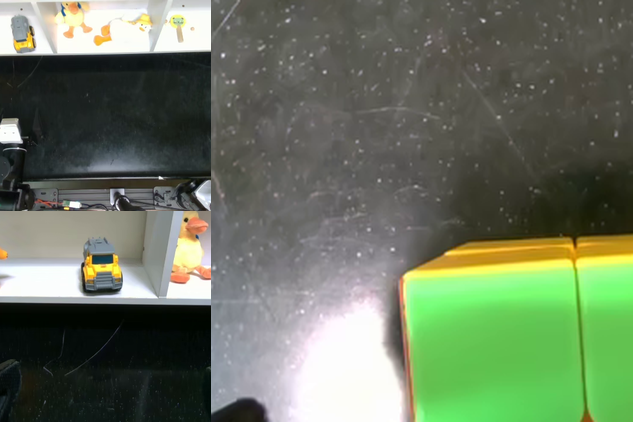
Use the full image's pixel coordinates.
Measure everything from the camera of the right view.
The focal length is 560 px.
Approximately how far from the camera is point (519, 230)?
0.417 ft

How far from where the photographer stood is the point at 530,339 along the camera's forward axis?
0.076 m

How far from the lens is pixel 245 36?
145 millimetres

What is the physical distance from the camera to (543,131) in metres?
0.125

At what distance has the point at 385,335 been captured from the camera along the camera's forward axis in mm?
136

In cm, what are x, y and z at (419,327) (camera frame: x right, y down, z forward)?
(0.0, 1.7, 8.0)

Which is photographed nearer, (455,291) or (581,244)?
(455,291)

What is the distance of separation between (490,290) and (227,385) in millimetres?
96

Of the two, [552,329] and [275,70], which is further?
[275,70]

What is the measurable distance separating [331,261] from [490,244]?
41mm

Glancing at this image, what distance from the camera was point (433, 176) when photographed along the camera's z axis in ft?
0.435

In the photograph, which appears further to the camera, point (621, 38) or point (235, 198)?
point (235, 198)

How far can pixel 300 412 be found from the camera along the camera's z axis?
0.142m

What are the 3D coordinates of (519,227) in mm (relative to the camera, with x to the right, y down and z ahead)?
(23, 4, 127)

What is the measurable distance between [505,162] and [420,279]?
56mm

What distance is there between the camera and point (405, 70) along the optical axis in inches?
5.28

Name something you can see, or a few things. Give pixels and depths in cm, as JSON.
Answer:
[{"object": "glossy plastic puzzle cube", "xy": [584, 385], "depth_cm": 7.5}]

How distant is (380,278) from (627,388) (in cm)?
7.5
